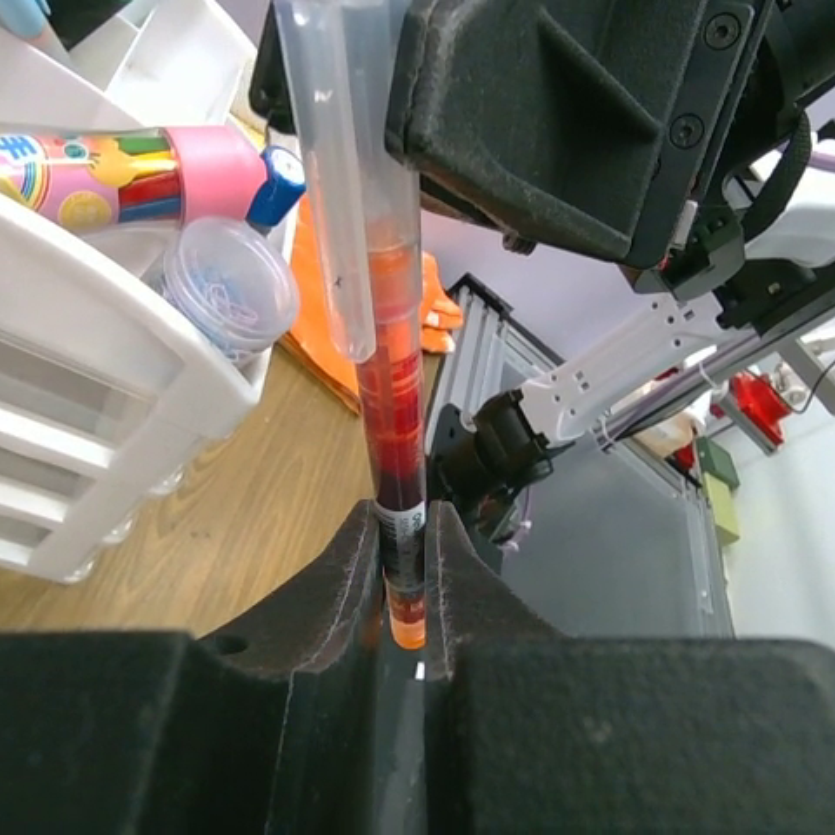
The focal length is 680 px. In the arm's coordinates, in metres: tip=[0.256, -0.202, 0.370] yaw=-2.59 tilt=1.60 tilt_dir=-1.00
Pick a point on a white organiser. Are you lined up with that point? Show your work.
White organiser: at (46, 395)
Where the gripper would land if it went straight down: (7, 809)
Error right in the picture ≈ -0.072 m, after correcting for the viewing angle (in raw pixels, the point is right of the landing spot)
Error up in the picture ≈ 0.130 m
Picture right, in the arm's axes = (cos(yaw), sin(yaw)) = (cos(-2.59), sin(-2.59)) = (-0.852, -0.524)
Picture up, in the arm's axes = (-sin(yaw), cos(yaw)) = (0.524, -0.852)
Move = error right * picture right + error up * picture up = -0.072 * (-0.852, -0.524) + 0.130 * (0.524, -0.852) = (0.129, -0.073) m
New position = tip + move = (0.256, -0.202) + (0.129, -0.073) = (0.385, -0.275) m
Length of the move = sqrt(0.129^2 + (-0.073)^2) = 0.148 m
Lined up (within 0.02 m)? 0.148 >= 0.02, so no
